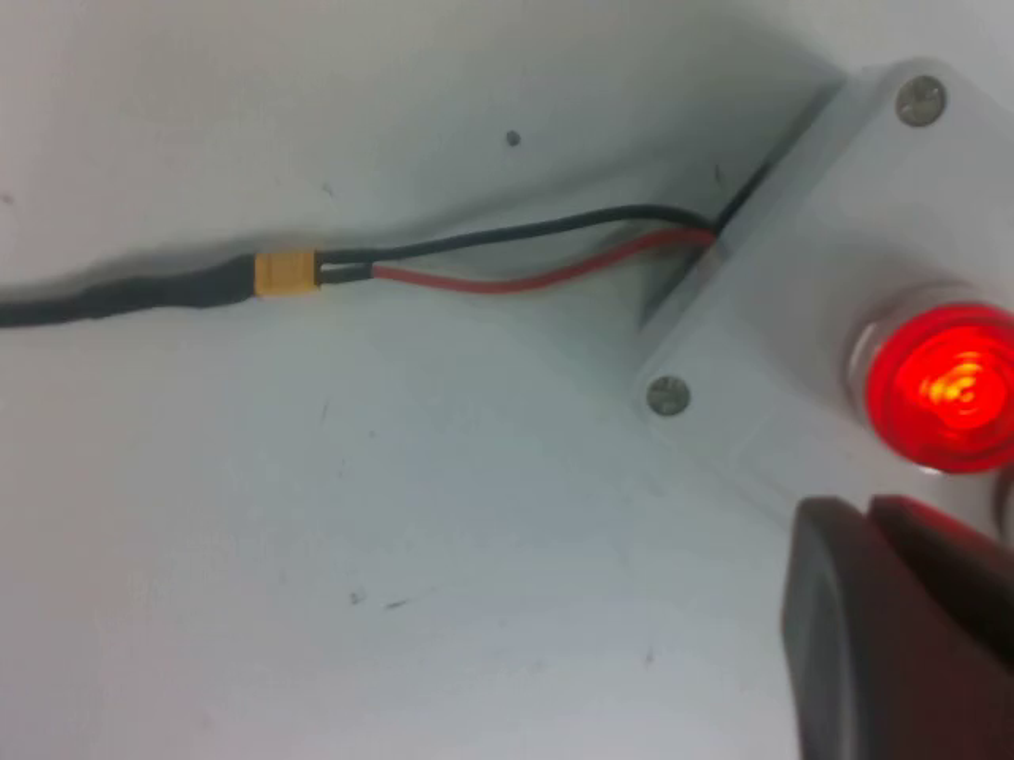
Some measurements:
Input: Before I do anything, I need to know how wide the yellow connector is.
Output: roughly 0.4 in
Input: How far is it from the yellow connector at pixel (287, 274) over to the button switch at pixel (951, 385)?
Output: Roughly 6.0 in in a straight line.
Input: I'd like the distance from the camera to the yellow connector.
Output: About 9.3 in from the camera.
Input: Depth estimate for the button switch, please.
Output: 5.5 in.
